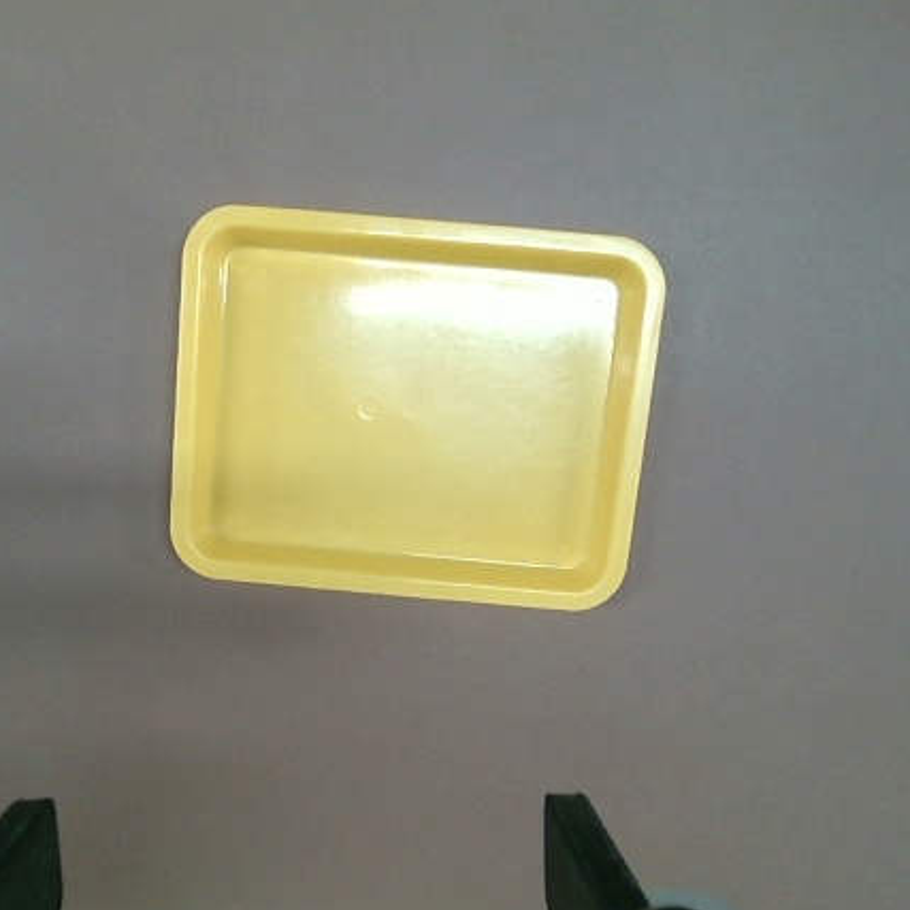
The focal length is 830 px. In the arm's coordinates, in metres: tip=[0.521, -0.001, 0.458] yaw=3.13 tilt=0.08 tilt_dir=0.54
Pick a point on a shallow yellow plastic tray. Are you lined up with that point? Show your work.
Shallow yellow plastic tray: at (395, 574)
Spot straight below the gripper: (376, 494)
Error right in the picture ≈ 0.014 m
Error up in the picture ≈ -0.057 m
Picture right, in the arm's axes = (cos(yaw), sin(yaw)) = (cos(3.13), sin(3.13)) = (-1.000, 0.012)
Picture up, in the arm's axes = (-sin(yaw), cos(yaw)) = (-0.012, -1.000)
Move = error right × picture right + error up × picture up = 0.014 × (-1.000, 0.012) + (-0.057) × (-0.012, -1.000) = (-0.013, 0.057) m
Target = tip + move = (0.521, -0.001) + (-0.013, 0.057) = (0.508, 0.056) m
Distance to move = √((-0.013)² + 0.057²) = 0.058 m
Lined up (within 0.02 m)? 0.058 ≥ 0.02, so no
